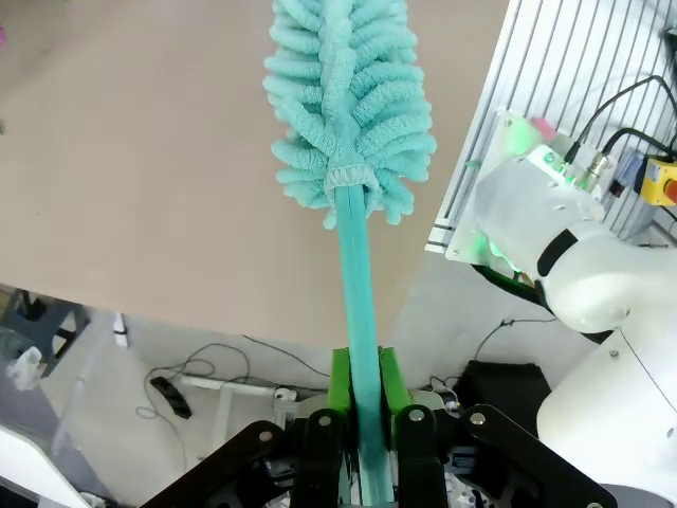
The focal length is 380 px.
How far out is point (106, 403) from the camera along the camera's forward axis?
1.991 metres

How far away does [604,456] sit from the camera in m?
0.234

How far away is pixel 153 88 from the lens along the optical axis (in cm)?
29.6

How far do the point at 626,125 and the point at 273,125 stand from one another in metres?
0.544

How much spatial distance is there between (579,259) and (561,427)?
0.533ft

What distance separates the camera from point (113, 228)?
1.222 feet

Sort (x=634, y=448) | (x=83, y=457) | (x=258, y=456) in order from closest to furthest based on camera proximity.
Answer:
1. (x=258, y=456)
2. (x=634, y=448)
3. (x=83, y=457)

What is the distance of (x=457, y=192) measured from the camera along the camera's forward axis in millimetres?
530

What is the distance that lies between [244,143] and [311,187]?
0.745 ft

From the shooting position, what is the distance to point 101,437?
2.262m

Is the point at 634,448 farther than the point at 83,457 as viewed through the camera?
No

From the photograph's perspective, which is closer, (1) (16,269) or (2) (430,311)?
(1) (16,269)

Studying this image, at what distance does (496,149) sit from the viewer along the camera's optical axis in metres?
0.486

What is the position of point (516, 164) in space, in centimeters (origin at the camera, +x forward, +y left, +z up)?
(48.4, -24.1, 13.3)

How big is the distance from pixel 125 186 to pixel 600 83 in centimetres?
64.0

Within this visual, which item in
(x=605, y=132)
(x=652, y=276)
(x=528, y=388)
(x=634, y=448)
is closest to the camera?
(x=634, y=448)

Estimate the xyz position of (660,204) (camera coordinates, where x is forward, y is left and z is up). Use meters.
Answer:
(0.486, -0.539, 0.095)

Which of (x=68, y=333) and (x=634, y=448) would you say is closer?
(x=634, y=448)

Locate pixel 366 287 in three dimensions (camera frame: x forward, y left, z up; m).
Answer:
(0.126, -0.008, -0.009)

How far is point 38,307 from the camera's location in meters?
1.459

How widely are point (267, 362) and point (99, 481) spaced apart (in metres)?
2.810

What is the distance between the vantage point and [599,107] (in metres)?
0.456

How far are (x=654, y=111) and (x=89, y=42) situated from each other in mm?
781
